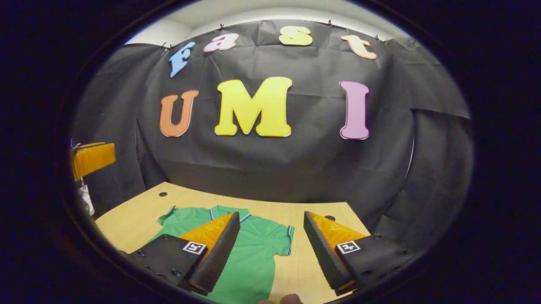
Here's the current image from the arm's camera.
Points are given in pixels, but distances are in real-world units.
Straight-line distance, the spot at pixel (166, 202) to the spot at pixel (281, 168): 616 mm.
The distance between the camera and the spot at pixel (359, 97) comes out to 482 mm.
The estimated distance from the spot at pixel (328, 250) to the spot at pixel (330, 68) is 753 mm.
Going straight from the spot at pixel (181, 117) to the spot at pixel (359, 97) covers 911 mm.
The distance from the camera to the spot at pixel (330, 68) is 490 mm.
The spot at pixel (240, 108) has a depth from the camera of 562 mm.
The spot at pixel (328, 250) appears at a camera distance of 61 mm.
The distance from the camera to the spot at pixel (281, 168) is 594 mm.
